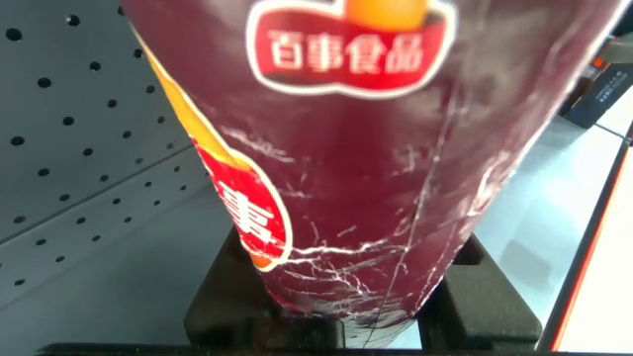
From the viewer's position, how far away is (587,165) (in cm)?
41.2

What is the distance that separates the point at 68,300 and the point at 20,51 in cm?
17.0

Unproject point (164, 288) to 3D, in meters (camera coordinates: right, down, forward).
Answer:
(-0.120, 0.083, 0.252)

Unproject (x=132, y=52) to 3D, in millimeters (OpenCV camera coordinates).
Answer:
(-112, -79, 194)

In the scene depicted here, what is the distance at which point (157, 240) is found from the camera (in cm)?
27.3

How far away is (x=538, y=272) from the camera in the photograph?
0.29 m

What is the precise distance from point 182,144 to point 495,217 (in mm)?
310

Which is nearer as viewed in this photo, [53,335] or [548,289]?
[53,335]

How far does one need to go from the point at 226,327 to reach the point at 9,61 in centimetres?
18.1

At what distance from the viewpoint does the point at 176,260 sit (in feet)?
0.88

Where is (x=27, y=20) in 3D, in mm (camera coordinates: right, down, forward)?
(-137, -77, 151)

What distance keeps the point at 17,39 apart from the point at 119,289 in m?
0.18

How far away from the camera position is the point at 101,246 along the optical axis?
25.7cm

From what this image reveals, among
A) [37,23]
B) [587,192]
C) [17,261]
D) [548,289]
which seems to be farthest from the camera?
[587,192]

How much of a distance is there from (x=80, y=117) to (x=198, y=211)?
12.9cm

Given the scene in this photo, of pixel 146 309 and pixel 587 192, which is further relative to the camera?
pixel 587 192

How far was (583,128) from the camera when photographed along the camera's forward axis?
461mm

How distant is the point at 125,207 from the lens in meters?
0.26

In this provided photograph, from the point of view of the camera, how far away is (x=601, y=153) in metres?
0.43

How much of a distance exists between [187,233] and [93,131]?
0.379 feet

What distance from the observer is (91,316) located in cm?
22.7

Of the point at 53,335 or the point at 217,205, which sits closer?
the point at 53,335

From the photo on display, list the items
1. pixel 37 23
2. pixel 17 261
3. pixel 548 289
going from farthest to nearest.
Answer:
pixel 548 289 → pixel 17 261 → pixel 37 23
